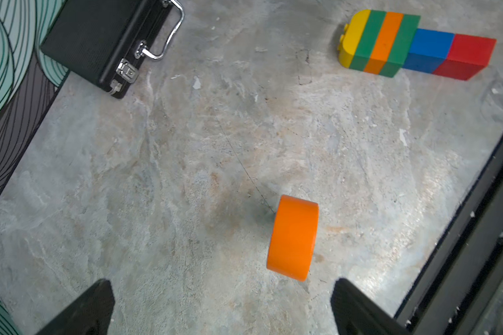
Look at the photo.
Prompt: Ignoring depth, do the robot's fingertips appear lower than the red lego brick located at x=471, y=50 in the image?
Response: Yes.

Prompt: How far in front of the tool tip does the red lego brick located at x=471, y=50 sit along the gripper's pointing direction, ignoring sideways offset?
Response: About 0.219 m.

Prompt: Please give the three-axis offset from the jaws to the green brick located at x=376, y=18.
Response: Right 0.204 m, up 0.113 m, forward 0.278 m.

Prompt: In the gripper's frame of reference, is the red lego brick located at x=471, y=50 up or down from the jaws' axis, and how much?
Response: Up 0.079 m.

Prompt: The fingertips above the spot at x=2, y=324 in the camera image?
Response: Yes.

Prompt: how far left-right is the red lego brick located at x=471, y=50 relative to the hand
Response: Right 0.286 m.

